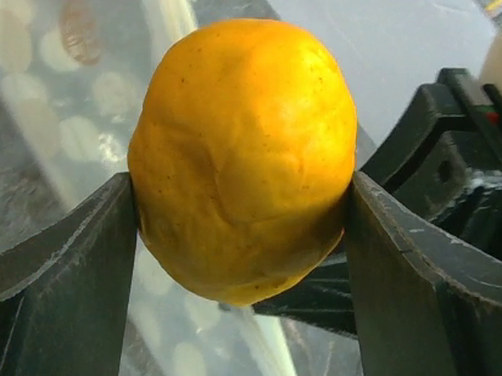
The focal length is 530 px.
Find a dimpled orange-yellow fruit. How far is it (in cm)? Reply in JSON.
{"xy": [241, 146], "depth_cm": 11.1}
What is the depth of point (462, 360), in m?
0.06
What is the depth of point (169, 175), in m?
0.12
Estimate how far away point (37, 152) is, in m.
0.30
